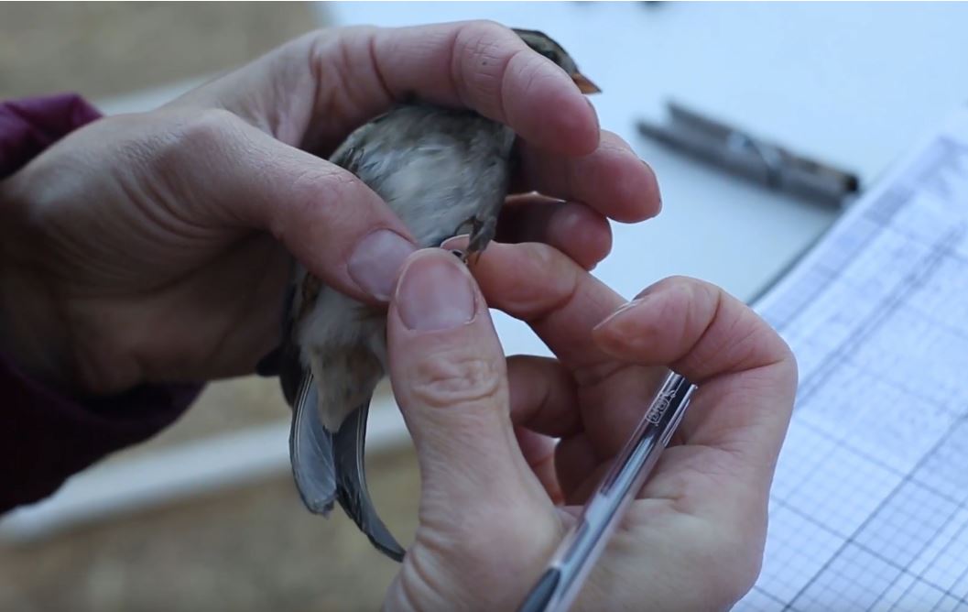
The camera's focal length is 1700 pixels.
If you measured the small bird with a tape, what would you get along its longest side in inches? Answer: I make the small bird about 5 inches.
